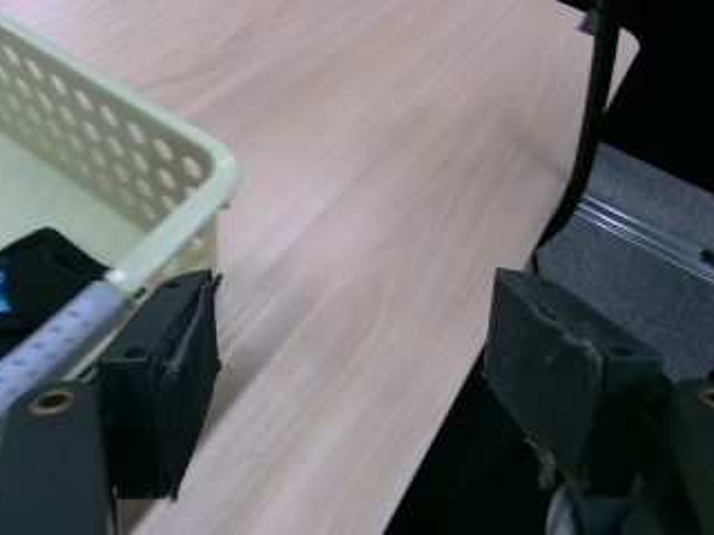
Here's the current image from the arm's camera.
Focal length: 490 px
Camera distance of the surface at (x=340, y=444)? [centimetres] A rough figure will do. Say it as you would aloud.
Twenty-one centimetres

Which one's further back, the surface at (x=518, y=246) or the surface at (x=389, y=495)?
The surface at (x=518, y=246)

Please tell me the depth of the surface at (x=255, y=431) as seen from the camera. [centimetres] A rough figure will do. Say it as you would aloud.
Twenty centimetres

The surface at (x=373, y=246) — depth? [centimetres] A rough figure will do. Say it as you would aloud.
Twenty-seven centimetres

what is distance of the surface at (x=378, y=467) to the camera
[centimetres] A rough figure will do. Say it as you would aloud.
Twenty centimetres

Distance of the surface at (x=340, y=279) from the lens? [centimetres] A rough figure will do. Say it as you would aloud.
Twenty-five centimetres

